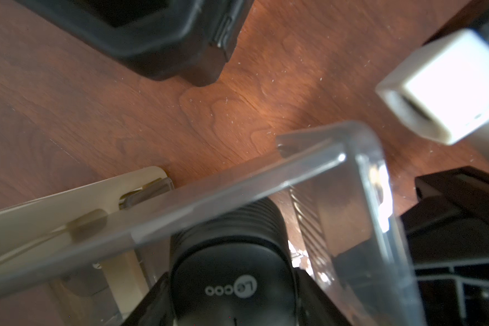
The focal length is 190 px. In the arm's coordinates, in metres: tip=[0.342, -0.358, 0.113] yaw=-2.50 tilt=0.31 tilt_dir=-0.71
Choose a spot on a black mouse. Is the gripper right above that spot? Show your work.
Black mouse: at (230, 304)
Going straight down, the gripper lands at: (236, 276)
Gap right in the picture ≈ -0.001 m
Gap up in the picture ≈ -0.002 m
Picture right, in the arm's axes = (cos(yaw), sin(yaw)) = (cos(-2.50), sin(-2.50)) = (-0.801, -0.598)
Picture up, in the arm's axes = (-sin(yaw), cos(yaw)) = (0.598, -0.801)
Move = gap right × picture right + gap up × picture up = -0.001 × (-0.801, -0.598) + (-0.002) × (0.598, -0.801) = (0.000, 0.002) m
Target = tip + move = (0.342, -0.358) + (0.000, 0.002) = (0.342, -0.356) m
Length of the move = √(0.000² + 0.002²) = 0.002 m
Lined up (within 0.02 m)? 0.002 < 0.02, so yes
